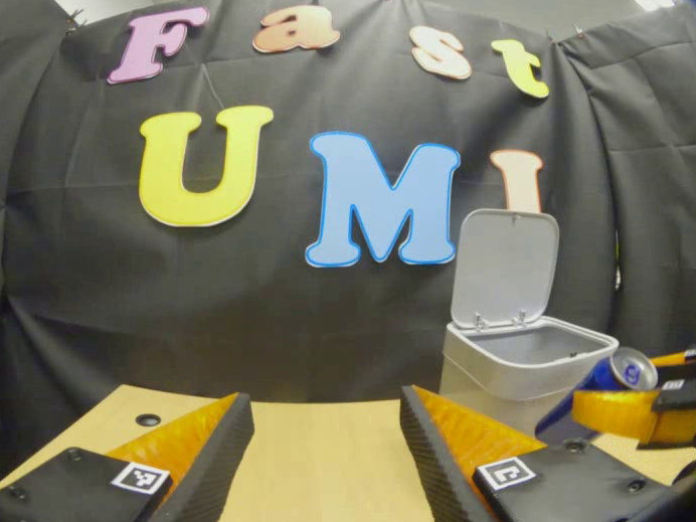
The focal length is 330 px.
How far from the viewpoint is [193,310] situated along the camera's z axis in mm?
664

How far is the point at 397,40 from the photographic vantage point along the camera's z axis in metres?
0.742

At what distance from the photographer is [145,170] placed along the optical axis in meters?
0.621

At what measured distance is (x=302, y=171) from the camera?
27.25 inches

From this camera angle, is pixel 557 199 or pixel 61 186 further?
pixel 557 199

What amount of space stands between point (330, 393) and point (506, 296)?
1.669 ft

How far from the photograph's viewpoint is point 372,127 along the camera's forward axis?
2.374ft

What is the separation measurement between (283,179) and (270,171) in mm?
37

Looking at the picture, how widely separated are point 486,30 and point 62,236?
5.081 feet

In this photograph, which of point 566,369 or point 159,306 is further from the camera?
point 159,306

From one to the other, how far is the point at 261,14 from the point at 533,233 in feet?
3.234

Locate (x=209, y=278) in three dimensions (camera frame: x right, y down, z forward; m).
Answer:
(-0.305, 0.045, 0.665)

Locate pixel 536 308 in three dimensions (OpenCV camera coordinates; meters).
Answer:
(0.348, 0.100, 0.515)

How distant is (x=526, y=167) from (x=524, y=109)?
239 millimetres

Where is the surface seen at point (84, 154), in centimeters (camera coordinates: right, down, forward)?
(-68.3, -31.5, 58.9)

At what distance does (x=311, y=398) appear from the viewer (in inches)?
29.43

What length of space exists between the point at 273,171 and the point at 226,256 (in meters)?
0.241

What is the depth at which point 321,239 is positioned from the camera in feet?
2.279

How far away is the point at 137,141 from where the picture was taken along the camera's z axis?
62.0cm

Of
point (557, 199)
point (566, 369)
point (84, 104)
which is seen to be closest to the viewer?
point (566, 369)

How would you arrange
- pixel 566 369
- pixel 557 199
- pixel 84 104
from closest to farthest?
pixel 566 369 → pixel 84 104 → pixel 557 199

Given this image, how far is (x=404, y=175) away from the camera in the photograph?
731 mm
